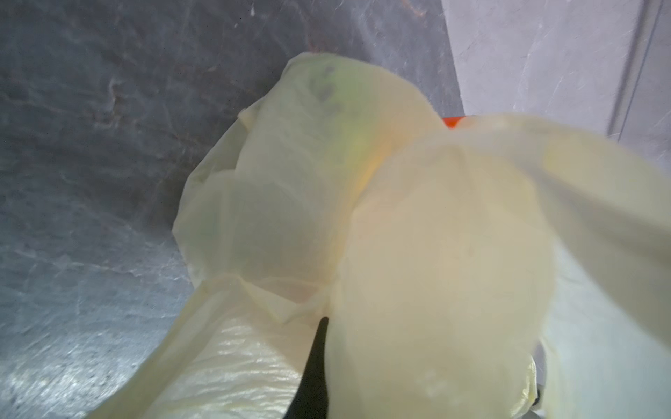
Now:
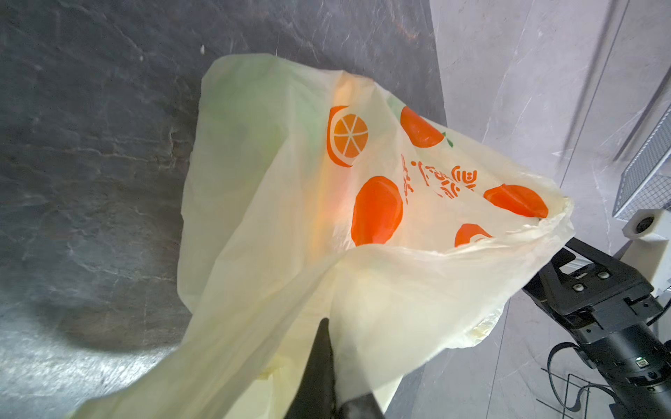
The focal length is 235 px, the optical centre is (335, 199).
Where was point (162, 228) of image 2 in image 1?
[102, 201]
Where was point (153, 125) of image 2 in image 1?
[88, 71]
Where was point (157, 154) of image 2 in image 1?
[93, 107]
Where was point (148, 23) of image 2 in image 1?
out of view
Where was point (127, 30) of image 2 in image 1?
out of view
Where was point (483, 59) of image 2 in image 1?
[502, 39]
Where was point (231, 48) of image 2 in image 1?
out of view
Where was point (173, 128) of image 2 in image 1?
[116, 79]
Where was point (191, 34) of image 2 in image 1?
out of view
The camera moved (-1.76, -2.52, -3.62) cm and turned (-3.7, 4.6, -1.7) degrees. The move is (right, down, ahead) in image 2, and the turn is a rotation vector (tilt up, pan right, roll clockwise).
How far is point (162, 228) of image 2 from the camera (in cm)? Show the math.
In image 1: (102, 201)
Lens distortion: small
Without the rotation = (102, 201) rotated by (3.7, -4.6, 1.7) degrees = (61, 177)
Shift in x = 61 - 162 = -101 px
Pixels from centre = 61 - 335 = -274 px
Depth = (focal length · move right - pixels from centre · move ahead) / shift = (235 · (-1.76) - (-274) · (-3.62)) / (-101) = (-413.6 - 991.88) / (-101) = -1405.48 / (-101) = 13.9 cm
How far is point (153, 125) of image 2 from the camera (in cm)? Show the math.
In image 1: (88, 71)
Lens distortion: small, but non-square pixels can throw off triangulation
Depth by eye ≈ 12.8 cm
